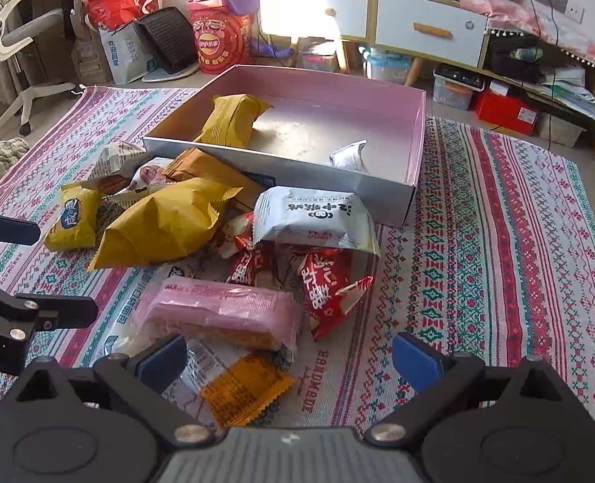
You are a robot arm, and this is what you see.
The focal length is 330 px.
[request] Which is further off, the pink box near x=420, y=143 or the big yellow pack near x=162, y=224?
[reply] the pink box
[request] Please compute the straight-line distance between the striped rug near x=516, y=268 and the big yellow pack near x=162, y=224. No need to be exact. Write numbers in words.
[reply] twenty-eight centimetres
[request] Depth ordering question: the white pack near x=314, y=219 in front of the striped rug near x=516, y=268 relative to the camera?
[reply] yes
[request] i need the depth for the small silver packet near x=350, y=156
No need to be exact. Write numbers in words.
[reply] twenty-nine centimetres
[request] How far off is the yellow snack pack near x=231, y=123 from whoever took this picture? No need to be exact. Write numbers in words.
[reply] thirty centimetres
[request] Find the difference in distance from the camera, the spot at x=210, y=266 versus the pink pack near x=220, y=313. No need to be exact. Write numbers in words.
[reply] six centimetres
[request] For this image, determine the depth of the spot at x=28, y=123. No need to be exact. Write numbers in words.
[reply] one hundred twelve centimetres
[request] What distance is the spot at x=228, y=195 from the camera at? No need to be exact. Write numbers in words.
[reply] twenty-three centimetres
